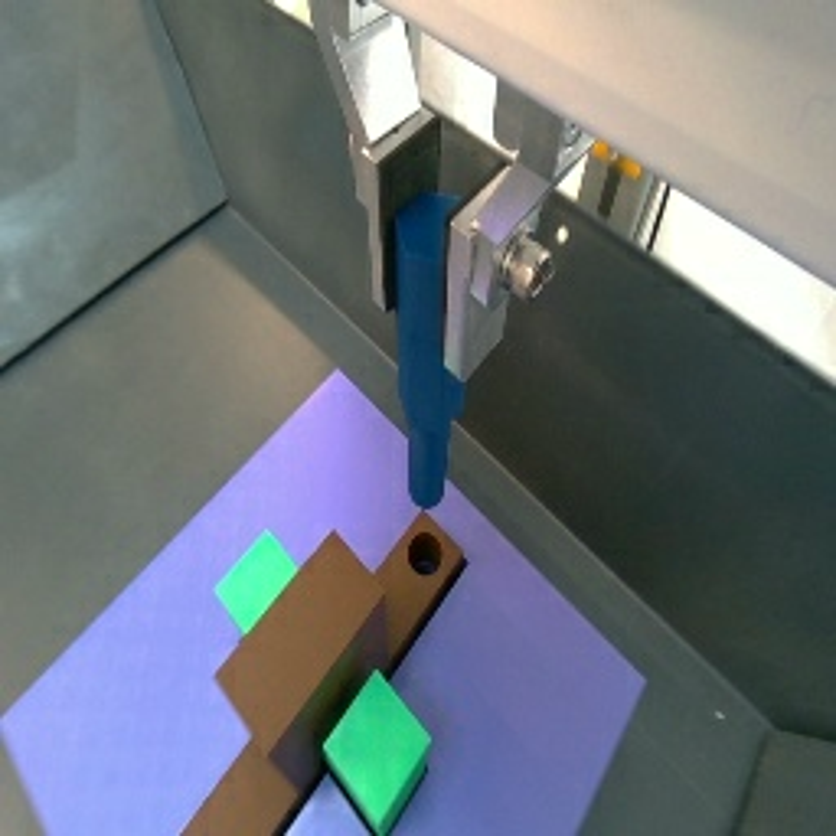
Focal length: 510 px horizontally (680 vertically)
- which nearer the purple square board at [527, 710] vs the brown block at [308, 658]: the brown block
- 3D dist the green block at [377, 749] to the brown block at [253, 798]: 0.07 m
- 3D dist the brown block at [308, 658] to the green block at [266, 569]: 0.05 m
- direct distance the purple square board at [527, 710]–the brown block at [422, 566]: 0.08 m
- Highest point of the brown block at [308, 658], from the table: 0.13 m
